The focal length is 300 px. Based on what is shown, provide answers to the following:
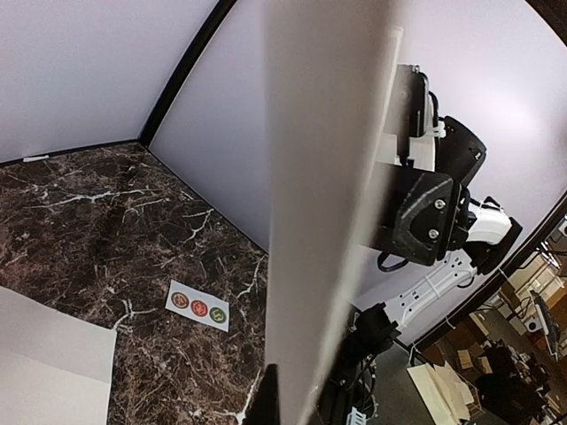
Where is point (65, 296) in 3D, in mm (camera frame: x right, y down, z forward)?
(-292, 114, 340)

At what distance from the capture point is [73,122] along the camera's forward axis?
1.789 feet

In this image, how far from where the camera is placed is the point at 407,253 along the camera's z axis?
187mm

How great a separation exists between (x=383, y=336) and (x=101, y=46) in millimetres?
790

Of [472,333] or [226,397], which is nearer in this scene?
[226,397]

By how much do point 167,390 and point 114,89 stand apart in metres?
0.708

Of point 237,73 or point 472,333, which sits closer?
point 237,73

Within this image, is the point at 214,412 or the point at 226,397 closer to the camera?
the point at 214,412

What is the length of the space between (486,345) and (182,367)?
3866 mm

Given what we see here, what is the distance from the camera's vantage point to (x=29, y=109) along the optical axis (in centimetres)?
41.2

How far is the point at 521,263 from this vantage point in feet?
2.001

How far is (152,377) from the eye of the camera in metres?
0.339

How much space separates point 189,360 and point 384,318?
14.21 inches

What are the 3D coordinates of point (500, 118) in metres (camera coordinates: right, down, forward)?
(0.527, -0.224, 0.557)

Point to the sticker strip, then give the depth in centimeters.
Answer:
[198,306], 48.7 centimeters

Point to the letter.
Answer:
(319, 221)

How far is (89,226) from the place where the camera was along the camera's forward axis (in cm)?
45.9

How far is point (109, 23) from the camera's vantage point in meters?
0.446

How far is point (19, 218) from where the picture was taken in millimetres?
365
